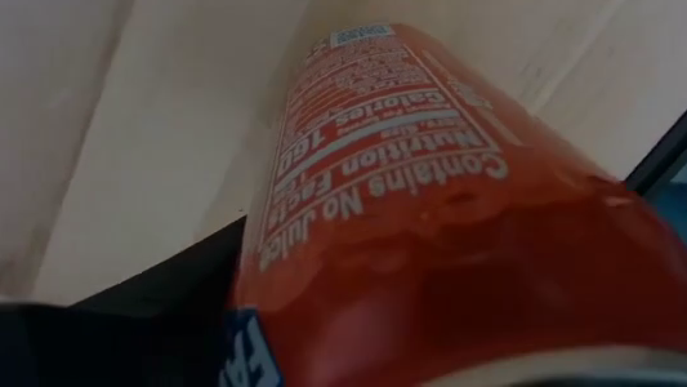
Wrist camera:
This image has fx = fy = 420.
What is the distance between the camera and the orange can? Answer in millimeters. Return JSON. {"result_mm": 46}
